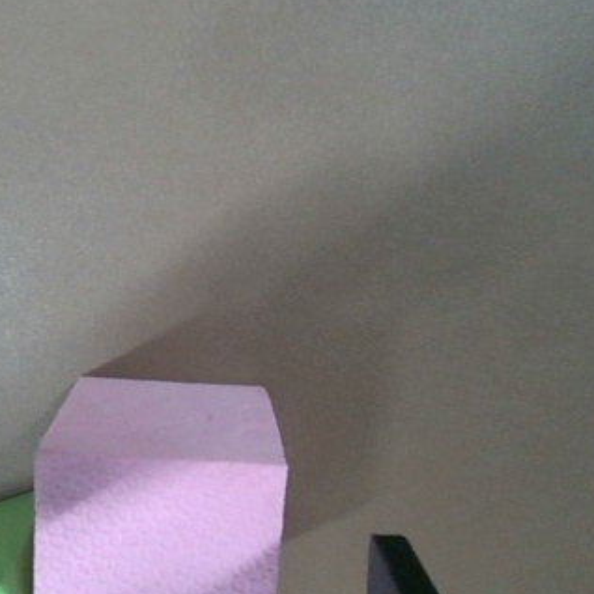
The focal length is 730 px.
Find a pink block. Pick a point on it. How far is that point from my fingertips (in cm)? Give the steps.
Where the fingertips would meet: pixel (156, 571), depth ~ 16.4 cm
Pink block: pixel (161, 477), depth ~ 17.2 cm
Forward = object depth - fingertip depth = 17.2 - 16.4 = 0.8 cm
Right of the fingertips ~ 0.1 cm
Down from the fingertips ~ -2.0 cm
Distance = sqrt(forward**2 + right**2 + down**2) = sqrt(0.8**2 + 0.1**2 + (-2.0)**2) = 2.2 cm
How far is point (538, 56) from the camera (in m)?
0.21
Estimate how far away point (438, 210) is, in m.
0.22
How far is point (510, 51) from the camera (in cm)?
21.0
